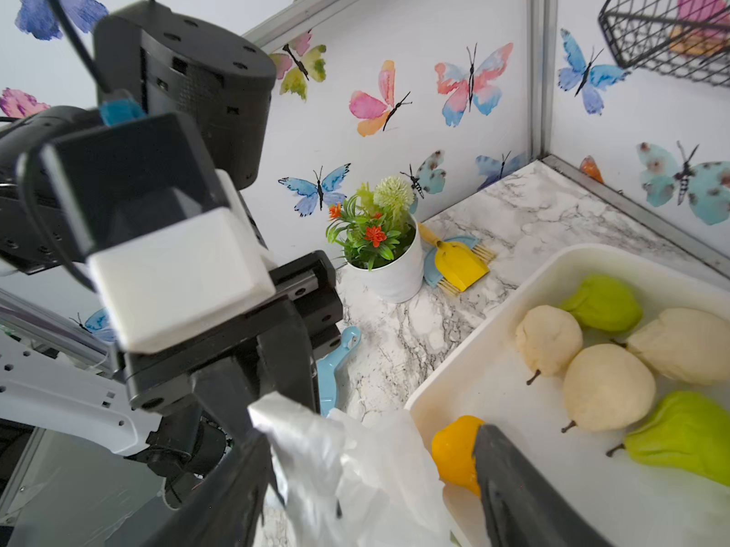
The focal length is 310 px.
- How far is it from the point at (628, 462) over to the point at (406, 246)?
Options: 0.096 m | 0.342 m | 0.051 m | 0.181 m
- 0.342 m
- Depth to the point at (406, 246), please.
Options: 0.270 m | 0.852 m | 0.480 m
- 0.480 m
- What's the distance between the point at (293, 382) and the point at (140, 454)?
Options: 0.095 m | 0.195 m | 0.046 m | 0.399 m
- 0.399 m
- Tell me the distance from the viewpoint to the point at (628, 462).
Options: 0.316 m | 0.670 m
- 0.316 m
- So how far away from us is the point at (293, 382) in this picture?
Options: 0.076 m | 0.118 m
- 0.118 m
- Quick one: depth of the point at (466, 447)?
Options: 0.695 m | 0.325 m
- 0.325 m
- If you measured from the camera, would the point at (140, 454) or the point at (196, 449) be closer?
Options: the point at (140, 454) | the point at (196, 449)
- the point at (140, 454)
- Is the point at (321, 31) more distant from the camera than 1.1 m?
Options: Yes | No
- No
